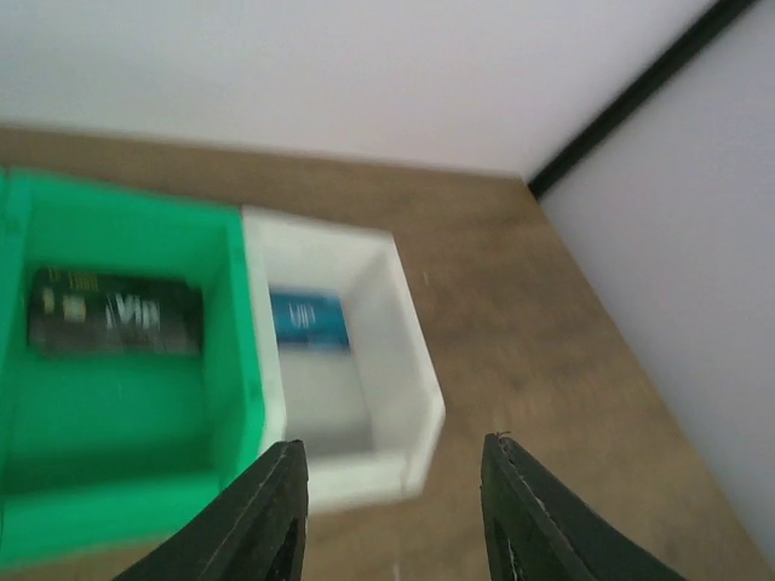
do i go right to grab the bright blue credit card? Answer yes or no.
no
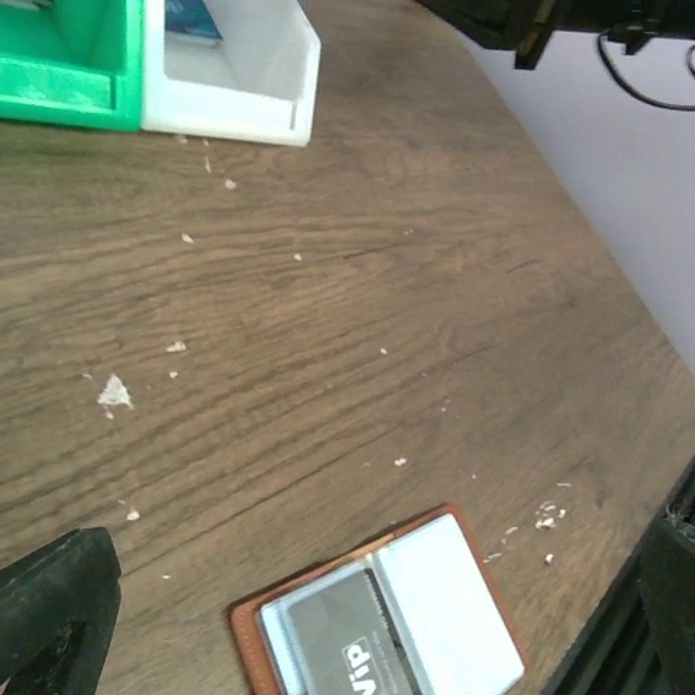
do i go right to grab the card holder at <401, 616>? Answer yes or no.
yes
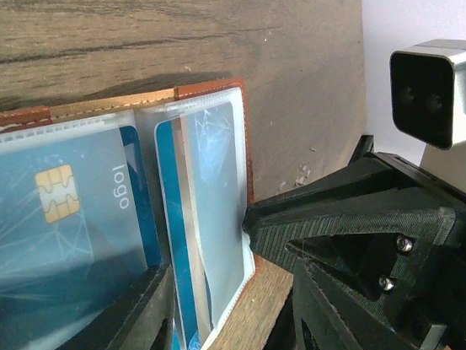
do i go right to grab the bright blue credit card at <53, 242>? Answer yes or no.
no
